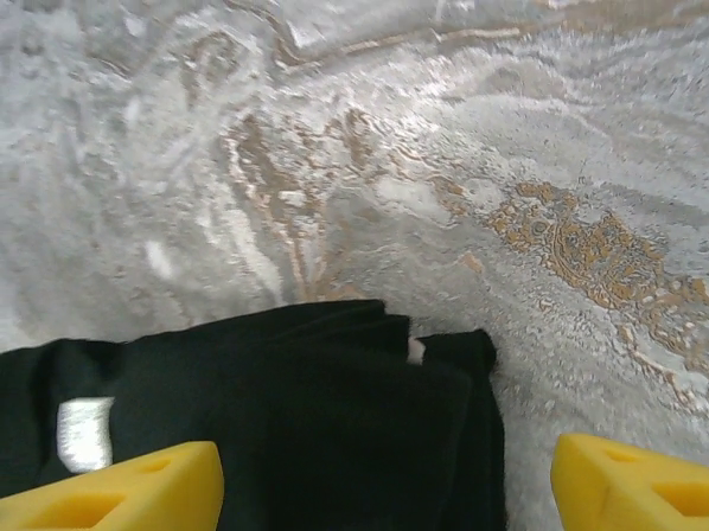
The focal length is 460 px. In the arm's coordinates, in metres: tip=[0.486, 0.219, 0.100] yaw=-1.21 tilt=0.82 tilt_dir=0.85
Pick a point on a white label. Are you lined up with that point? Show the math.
White label: at (88, 453)
Going straight down, the gripper lands at: (476, 437)
Error right in the image ≈ -0.127 m
Error up in the image ≈ -0.003 m
Image right, in the arm's axes = (cos(yaw), sin(yaw)) = (cos(-1.21), sin(-1.21)) = (0.353, -0.936)
Image up, in the arm's axes = (-sin(yaw), cos(yaw)) = (0.936, 0.353)
Move = error right × image right + error up × image up = -0.127 × (0.353, -0.936) + (-0.003) × (0.936, 0.353) = (-0.048, 0.118) m
Target = tip + move = (0.486, 0.219) + (-0.048, 0.118) = (0.438, 0.337) m
Length of the move = √((-0.048)² + 0.118²) = 0.127 m
Lined up (within 0.02 m)? 0.127 ≥ 0.02, so no
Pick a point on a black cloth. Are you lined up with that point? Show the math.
Black cloth: at (362, 455)
Going straight down, the gripper lands at: (476, 437)
Error right in the image ≈ -0.023 m
Error up in the image ≈ -0.002 m
Image right, in the arm's axes = (cos(yaw), sin(yaw)) = (cos(-1.21), sin(-1.21)) = (0.353, -0.936)
Image up, in the arm's axes = (-sin(yaw), cos(yaw)) = (0.936, 0.353)
Move = error right × image right + error up × image up = -0.023 × (0.353, -0.936) + (-0.002) × (0.936, 0.353) = (-0.010, 0.021) m
Target = tip + move = (0.486, 0.219) + (-0.010, 0.021) = (0.476, 0.240) m
Length of the move = √((-0.010)² + 0.021²) = 0.023 m
Lined up (within 0.02 m)? 0.023 ≥ 0.02, so no
